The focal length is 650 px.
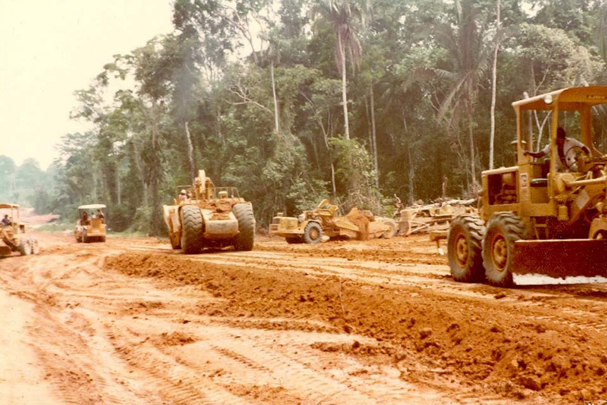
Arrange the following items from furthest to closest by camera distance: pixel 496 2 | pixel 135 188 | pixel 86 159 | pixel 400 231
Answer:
pixel 86 159 > pixel 135 188 > pixel 496 2 > pixel 400 231

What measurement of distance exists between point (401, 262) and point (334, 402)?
9693 mm

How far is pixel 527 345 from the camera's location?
580 cm

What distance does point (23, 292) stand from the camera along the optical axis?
12.6 m

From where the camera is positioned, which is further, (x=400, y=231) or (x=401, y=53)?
(x=401, y=53)

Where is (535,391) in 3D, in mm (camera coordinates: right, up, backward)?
(1737, -1415, -4910)

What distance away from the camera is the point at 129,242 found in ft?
107

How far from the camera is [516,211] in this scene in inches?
386

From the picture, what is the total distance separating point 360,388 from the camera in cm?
527

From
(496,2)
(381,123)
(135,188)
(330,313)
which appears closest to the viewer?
(330,313)

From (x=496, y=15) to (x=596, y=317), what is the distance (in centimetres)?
3025

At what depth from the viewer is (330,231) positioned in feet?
77.7

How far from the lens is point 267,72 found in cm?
3966

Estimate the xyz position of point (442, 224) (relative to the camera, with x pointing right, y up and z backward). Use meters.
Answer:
(5.11, -0.82, -24.02)

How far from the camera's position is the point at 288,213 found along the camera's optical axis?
3631cm

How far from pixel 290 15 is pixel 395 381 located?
40901mm

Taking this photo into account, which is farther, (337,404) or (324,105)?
(324,105)

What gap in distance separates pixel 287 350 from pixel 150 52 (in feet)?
122

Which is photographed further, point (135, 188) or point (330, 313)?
point (135, 188)

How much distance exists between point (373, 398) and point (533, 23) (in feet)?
109

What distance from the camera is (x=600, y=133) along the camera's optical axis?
2284cm

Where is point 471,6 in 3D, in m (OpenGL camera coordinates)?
(8.43, 9.85, -32.88)

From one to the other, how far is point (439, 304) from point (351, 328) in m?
1.32
